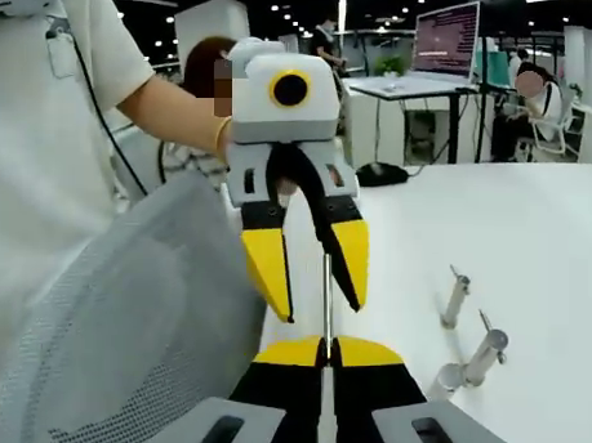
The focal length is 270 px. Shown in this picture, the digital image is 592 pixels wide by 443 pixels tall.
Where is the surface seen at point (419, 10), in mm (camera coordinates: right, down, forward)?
(2149, -3873, 3501)

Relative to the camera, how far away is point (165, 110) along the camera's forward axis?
12.05 inches

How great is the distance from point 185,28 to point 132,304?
4.385 m

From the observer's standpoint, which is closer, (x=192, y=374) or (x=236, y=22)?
(x=192, y=374)

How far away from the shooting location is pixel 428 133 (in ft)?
7.583

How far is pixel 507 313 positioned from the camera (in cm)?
21.7

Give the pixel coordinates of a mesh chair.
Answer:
[142, 329]

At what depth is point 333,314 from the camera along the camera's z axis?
10.81 inches

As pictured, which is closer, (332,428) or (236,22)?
(332,428)

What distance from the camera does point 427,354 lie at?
0.210 metres

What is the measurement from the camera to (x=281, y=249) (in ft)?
0.442

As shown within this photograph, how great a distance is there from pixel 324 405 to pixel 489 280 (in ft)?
0.774

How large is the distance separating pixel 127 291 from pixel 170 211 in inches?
3.80

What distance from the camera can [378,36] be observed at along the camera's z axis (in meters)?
4.099

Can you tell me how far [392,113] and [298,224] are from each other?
1826 mm

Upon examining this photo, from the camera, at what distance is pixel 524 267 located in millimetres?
262

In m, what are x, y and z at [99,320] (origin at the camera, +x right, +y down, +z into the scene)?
(-0.161, 0.079, 0.169)

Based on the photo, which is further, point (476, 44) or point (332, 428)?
point (476, 44)
